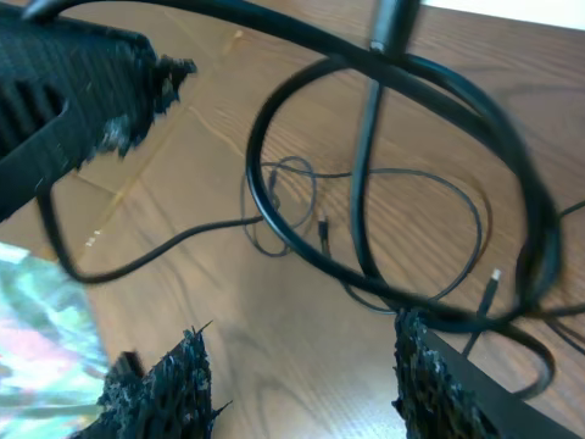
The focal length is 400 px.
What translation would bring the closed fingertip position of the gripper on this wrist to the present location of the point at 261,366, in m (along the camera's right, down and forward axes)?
(-0.040, 0.161, 0.432)

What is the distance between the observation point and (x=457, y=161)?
1.552 ft

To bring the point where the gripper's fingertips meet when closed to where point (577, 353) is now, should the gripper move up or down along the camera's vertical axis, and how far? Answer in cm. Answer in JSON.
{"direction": "down", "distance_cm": 8.2}

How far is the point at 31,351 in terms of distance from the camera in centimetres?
100.3

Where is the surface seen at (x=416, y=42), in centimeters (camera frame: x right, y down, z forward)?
(18.1, -25.9, 57.6)

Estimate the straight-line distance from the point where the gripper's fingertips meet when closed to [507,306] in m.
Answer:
0.365

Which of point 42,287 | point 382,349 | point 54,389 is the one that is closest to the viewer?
point 382,349

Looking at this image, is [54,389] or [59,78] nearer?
[59,78]

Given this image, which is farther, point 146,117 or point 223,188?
point 223,188

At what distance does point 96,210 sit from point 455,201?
2.571ft

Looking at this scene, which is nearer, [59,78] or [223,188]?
[59,78]

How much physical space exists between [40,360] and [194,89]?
0.814 metres

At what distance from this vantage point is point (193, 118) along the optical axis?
0.858 meters

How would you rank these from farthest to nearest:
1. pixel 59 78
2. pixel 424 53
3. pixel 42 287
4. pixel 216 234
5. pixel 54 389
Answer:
pixel 54 389 → pixel 42 287 → pixel 216 234 → pixel 424 53 → pixel 59 78

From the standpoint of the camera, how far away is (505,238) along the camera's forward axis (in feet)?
1.352

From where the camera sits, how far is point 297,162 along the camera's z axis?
62.5cm

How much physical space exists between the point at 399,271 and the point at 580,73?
0.290 m

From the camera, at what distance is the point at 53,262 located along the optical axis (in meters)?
0.921

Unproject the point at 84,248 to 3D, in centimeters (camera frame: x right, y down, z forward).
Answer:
(-49.4, 6.8, 93.1)

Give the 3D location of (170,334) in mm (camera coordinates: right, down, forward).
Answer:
(-203, 191, 653)

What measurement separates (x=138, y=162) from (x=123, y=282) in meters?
0.284

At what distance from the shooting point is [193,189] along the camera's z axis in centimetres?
76.2

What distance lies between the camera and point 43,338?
3.291ft

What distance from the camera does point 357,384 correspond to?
1.459 feet

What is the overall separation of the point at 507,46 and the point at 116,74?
545 millimetres

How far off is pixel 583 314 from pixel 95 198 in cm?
90.1

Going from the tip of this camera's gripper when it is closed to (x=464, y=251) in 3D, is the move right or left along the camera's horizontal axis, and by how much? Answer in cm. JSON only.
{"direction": "right", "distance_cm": 18.8}
